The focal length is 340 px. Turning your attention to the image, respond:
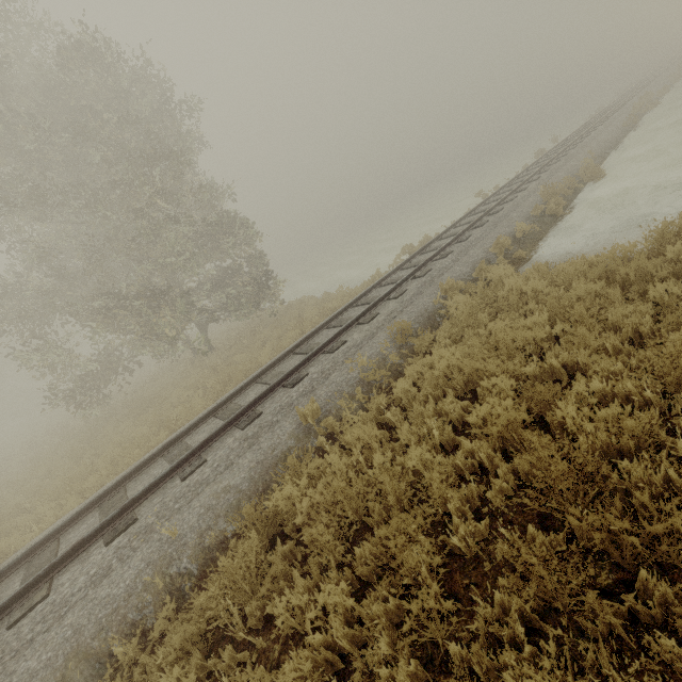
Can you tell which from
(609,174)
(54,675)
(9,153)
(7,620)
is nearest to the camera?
(54,675)

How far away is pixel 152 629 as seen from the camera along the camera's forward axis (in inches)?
170

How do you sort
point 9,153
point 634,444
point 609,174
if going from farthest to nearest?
1. point 609,174
2. point 9,153
3. point 634,444

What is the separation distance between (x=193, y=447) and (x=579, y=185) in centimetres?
1633

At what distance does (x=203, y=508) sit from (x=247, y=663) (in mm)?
2635

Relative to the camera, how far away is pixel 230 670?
351 centimetres

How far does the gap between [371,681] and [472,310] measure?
6301 millimetres

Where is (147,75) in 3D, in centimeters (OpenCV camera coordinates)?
(-798, -1098, 1408)

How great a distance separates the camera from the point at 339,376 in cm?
747

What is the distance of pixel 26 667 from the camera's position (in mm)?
4285

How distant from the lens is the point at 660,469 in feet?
9.89

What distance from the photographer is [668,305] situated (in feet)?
15.5

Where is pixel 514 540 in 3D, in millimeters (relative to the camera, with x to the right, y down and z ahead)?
(1684, 1943, 3316)

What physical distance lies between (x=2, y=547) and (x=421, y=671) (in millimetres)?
10481

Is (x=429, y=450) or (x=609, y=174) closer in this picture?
(x=429, y=450)

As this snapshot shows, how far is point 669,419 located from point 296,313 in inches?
557

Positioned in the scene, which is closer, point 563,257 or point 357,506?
point 357,506

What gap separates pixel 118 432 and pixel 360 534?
1348 centimetres

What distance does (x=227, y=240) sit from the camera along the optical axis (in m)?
15.1

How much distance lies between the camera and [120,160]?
43.4 ft

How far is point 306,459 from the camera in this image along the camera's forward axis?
5.25m

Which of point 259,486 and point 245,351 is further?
point 245,351
